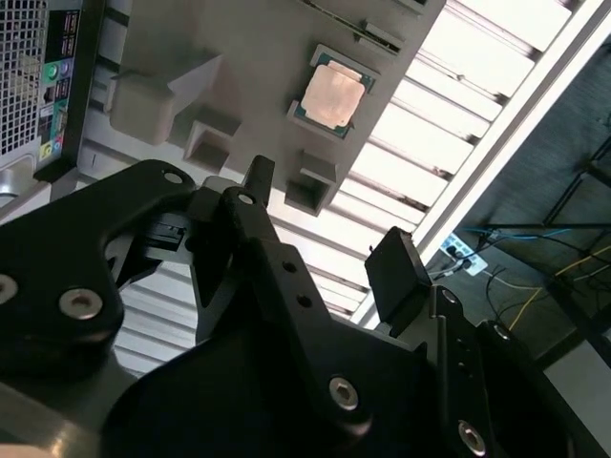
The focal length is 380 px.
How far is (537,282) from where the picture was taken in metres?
1.420

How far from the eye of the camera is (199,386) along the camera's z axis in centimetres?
6.1

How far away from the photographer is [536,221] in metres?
1.307

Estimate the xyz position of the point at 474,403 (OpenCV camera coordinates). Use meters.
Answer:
(0.034, 0.035, 0.075)

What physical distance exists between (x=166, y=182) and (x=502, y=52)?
314mm

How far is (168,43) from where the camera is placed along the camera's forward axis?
30.4 cm

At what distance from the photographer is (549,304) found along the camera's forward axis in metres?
1.503

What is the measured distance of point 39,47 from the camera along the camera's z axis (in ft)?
0.844

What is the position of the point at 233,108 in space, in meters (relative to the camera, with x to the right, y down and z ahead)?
(-0.062, -0.104, 0.329)

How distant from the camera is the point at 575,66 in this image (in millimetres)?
307

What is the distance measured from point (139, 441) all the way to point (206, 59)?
0.290 metres

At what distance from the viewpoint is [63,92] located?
1.008ft

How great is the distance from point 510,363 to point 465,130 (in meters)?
0.285

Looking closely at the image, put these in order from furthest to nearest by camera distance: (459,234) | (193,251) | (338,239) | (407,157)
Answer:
(459,234) → (338,239) → (407,157) → (193,251)

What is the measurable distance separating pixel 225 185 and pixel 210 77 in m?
0.217

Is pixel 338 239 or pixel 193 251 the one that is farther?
pixel 338 239

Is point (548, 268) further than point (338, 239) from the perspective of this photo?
Yes

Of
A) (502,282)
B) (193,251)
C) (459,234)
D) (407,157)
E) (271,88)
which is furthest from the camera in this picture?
(502,282)

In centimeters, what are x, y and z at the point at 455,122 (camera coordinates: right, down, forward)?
(13.6, -9.4, 33.6)

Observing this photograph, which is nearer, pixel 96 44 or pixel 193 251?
pixel 193 251

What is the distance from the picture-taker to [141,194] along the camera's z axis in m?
0.092

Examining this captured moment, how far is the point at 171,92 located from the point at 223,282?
142 mm

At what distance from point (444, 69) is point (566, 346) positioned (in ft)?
5.766
